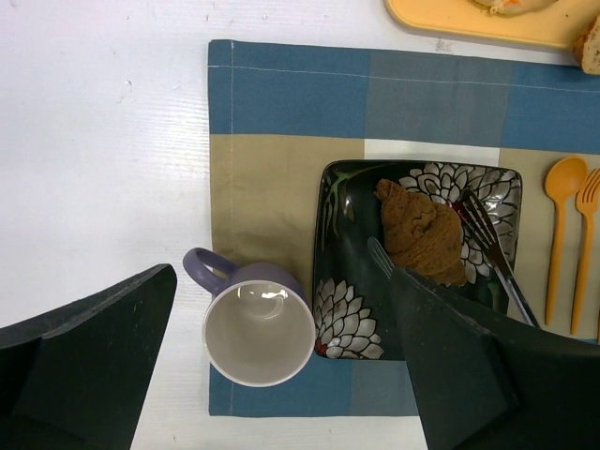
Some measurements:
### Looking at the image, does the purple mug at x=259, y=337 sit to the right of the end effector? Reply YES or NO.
NO

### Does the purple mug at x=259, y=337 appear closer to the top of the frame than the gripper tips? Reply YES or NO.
NO.

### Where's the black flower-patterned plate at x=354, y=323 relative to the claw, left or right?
right

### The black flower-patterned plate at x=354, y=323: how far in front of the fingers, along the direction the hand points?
About 78 mm.

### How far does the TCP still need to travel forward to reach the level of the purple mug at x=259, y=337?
It's 53 mm.

